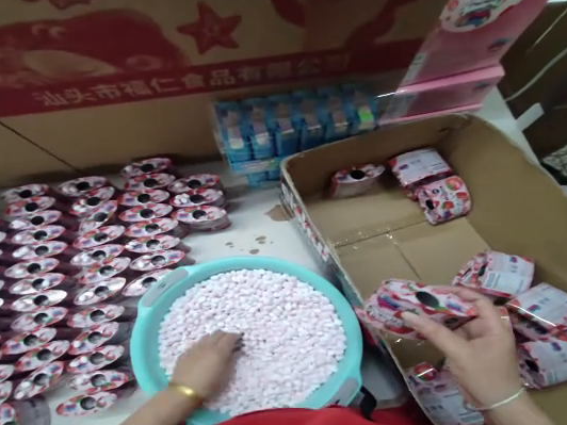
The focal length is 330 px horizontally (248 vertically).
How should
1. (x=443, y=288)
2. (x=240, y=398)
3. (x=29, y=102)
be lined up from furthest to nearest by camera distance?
(x=29, y=102) → (x=240, y=398) → (x=443, y=288)

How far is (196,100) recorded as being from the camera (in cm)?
48.3

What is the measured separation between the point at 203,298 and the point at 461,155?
0.504 metres

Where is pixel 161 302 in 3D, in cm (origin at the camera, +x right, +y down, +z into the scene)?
(-17.6, 17.1, 44.7)

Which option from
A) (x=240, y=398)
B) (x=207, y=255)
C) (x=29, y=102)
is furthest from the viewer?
(x=207, y=255)

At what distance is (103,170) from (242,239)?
0.314 metres

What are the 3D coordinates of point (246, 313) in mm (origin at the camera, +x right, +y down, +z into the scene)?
(-55, 197, 459)

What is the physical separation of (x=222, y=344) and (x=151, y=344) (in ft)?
0.367

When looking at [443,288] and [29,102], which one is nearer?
[443,288]

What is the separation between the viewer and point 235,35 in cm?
39.7

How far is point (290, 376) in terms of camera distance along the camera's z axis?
40.4 centimetres

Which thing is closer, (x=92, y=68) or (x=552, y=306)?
(x=92, y=68)

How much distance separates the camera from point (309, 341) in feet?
1.400

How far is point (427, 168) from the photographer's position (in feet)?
1.900

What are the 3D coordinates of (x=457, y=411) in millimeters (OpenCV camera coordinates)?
(226, 340, 383)

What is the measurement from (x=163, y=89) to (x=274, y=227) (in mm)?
308

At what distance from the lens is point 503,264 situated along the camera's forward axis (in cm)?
50.0

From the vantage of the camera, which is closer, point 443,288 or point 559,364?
point 443,288

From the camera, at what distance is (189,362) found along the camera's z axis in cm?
37.6

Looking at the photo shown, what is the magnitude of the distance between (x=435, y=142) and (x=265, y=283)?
0.400 m

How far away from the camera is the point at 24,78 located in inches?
15.60

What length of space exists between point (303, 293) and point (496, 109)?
2.016 ft

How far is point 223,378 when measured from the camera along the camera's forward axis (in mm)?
373
